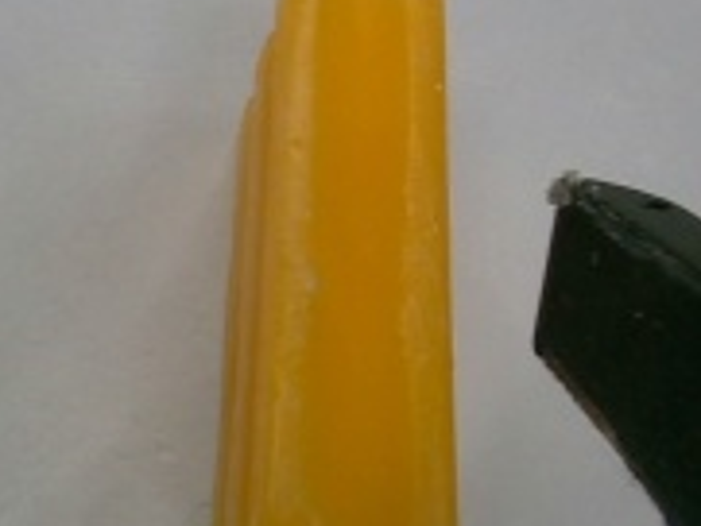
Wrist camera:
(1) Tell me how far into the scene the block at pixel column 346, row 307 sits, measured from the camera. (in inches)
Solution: 5.1 inches
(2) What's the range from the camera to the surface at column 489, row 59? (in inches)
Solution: 9.3 inches
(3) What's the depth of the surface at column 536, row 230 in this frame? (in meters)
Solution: 0.223 meters
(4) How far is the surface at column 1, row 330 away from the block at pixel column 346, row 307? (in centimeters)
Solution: 9.4 centimeters
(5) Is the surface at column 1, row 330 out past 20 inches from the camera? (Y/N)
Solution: N
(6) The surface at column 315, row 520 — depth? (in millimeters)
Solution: 120 millimeters
